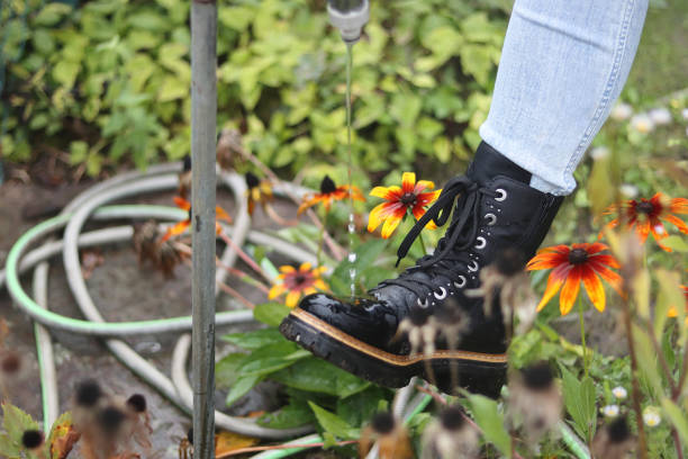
| the water stream at column 351, row 185 depth value | 1.4 meters. |
| closest to lens, the boot laces at column 451, row 239 or the green hose at column 87, row 324 | The boot laces. |
| the black leather boot at column 437, row 288 depth | 1.2 meters. |
